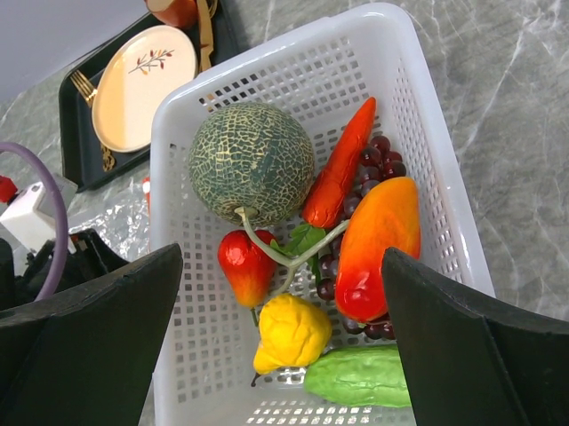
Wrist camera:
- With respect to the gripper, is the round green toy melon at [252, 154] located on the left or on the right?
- Left
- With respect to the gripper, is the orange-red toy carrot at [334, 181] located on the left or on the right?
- Right
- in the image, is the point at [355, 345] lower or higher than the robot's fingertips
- Lower
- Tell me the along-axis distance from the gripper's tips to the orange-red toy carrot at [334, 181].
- Approximately 15.6 cm
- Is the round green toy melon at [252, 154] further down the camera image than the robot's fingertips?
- No
